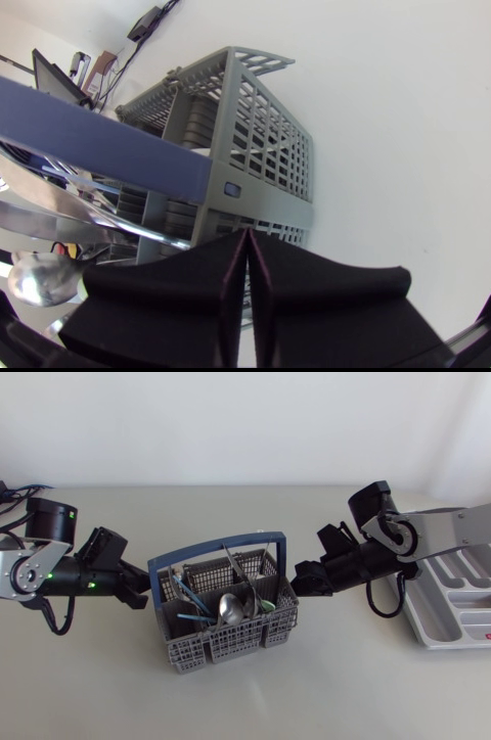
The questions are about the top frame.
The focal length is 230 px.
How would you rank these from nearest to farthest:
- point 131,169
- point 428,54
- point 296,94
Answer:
point 131,169 → point 428,54 → point 296,94

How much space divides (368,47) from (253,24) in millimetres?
208

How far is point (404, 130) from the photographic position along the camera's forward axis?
147 millimetres

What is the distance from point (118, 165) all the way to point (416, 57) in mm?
239

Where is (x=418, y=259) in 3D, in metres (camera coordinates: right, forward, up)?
(0.118, 0.122, -0.054)

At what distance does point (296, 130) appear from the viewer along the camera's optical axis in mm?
163

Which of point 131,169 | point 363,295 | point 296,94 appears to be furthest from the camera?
point 296,94

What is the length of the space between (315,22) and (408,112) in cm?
17.2

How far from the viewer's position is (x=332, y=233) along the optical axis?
16.7cm

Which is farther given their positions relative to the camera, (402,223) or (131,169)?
(402,223)

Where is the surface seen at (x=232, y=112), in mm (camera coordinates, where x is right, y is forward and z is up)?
(-6, 106, 34)

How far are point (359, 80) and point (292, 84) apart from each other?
0.074 m

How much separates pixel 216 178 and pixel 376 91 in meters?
0.165

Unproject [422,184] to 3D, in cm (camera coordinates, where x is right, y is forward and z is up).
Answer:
(12.7, 13.1, -0.2)

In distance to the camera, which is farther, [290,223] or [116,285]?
[290,223]

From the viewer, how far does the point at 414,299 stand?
0.114 m

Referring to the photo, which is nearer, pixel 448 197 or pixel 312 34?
pixel 448 197

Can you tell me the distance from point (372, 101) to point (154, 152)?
0.177m

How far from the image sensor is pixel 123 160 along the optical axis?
0.250ft

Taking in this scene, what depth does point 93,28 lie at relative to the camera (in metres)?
1.165

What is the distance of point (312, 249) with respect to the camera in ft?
0.571

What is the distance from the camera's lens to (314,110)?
20.4 centimetres

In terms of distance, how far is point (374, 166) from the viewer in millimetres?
159
